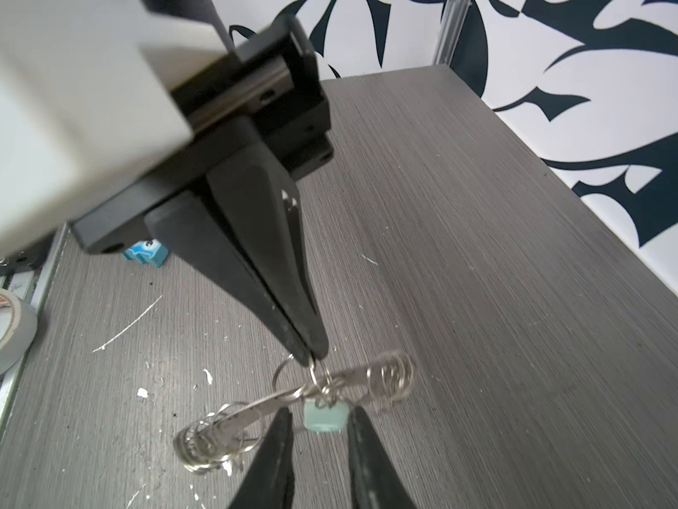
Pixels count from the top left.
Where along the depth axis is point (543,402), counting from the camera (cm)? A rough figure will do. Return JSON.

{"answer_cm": 28}

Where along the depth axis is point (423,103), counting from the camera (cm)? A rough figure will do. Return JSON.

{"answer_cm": 57}

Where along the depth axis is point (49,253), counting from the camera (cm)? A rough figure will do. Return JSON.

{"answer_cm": 33}

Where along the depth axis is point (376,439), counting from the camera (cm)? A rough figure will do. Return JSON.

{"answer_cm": 7}

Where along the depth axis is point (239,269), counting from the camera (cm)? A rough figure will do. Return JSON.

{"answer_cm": 10}

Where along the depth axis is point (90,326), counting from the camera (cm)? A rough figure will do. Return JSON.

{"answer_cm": 29}

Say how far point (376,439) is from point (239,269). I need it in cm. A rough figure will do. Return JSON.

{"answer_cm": 6}

